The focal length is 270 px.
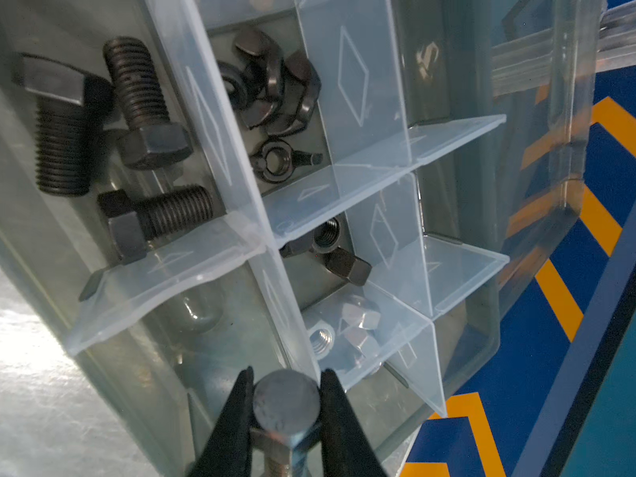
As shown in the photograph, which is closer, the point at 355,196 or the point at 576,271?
the point at 355,196

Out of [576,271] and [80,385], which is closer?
[80,385]

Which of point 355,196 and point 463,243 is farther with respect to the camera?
point 463,243

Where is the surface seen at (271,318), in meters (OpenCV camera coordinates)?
(-0.028, 0.044, 0.157)

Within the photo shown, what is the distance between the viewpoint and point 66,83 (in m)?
0.071

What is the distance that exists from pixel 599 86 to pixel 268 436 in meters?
0.460

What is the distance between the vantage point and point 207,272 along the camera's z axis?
3.06 inches

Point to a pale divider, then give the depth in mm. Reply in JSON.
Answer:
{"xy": [204, 264], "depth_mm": 81}

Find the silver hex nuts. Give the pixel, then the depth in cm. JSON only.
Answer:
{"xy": [352, 330], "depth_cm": 16.5}

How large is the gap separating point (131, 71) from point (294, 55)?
7.1 centimetres

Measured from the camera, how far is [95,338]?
65 mm

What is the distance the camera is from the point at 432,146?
0.402 ft

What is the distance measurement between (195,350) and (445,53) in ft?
0.643

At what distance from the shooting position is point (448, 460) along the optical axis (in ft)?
1.060

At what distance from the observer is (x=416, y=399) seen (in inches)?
7.17

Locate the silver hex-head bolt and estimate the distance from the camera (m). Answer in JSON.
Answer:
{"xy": [285, 402], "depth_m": 0.080}

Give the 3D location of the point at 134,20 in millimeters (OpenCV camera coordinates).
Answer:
(-71, -79, 94)

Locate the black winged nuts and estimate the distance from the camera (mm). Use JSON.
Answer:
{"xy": [270, 90], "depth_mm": 112}

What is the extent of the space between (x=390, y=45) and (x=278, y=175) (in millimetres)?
68

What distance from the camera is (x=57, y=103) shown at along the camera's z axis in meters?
0.073

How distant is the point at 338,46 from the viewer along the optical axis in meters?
0.112

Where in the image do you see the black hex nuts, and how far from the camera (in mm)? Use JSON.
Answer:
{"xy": [344, 264], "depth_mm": 150}
